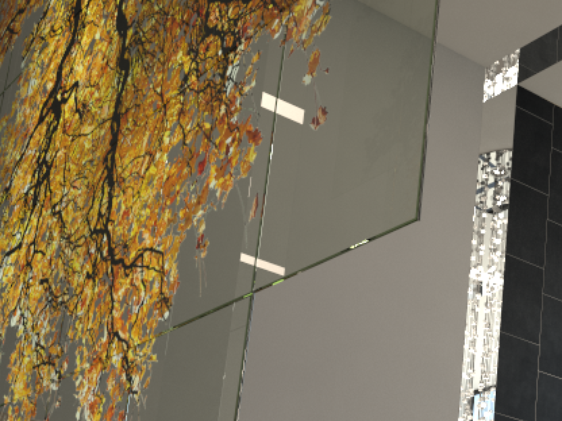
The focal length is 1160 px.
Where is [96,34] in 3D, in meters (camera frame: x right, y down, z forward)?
(-0.48, -0.45, 3.22)

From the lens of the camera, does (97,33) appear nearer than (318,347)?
Yes

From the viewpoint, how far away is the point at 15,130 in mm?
3645

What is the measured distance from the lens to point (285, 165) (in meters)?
2.04

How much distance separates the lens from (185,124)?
98.1 inches

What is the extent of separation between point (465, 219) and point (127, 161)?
17.1ft

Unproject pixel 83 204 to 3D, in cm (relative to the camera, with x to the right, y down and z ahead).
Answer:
(-48, -1, 291)

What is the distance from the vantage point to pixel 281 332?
21.8 feet

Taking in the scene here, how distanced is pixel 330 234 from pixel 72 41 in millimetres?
1760

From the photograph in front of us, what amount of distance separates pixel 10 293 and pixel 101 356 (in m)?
0.79

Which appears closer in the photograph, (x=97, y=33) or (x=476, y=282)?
(x=97, y=33)

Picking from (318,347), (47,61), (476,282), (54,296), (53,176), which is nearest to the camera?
(54,296)

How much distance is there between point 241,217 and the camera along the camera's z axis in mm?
2130

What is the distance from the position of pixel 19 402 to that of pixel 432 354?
183 inches

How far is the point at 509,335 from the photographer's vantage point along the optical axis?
300 inches

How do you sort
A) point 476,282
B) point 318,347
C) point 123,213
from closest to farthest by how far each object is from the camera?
1. point 123,213
2. point 318,347
3. point 476,282

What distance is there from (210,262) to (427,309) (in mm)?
5253

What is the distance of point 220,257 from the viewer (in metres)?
2.15

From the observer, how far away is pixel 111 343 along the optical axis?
2.48 m

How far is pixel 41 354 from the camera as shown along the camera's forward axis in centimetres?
284

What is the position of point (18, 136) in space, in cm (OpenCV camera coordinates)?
(-77, -20, 360)

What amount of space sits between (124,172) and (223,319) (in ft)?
2.47
